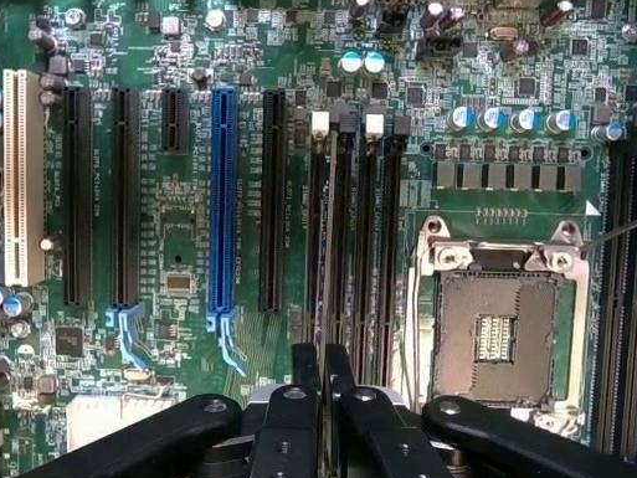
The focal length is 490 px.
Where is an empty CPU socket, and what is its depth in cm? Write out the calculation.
Pixel: (498, 332)
Opposite edges: (432, 311), (586, 316)
Span in pixels = √((586 - 432)² + (316 - 311)²) = 154 px
Physical span ≈ 6.5 cm
Distance from the camera = focal length × physical span / span in pixels = 490 × 6.5 / 154 = 20.7 cm
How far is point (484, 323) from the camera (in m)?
0.206
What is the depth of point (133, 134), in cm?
20.0
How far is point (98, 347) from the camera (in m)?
0.211
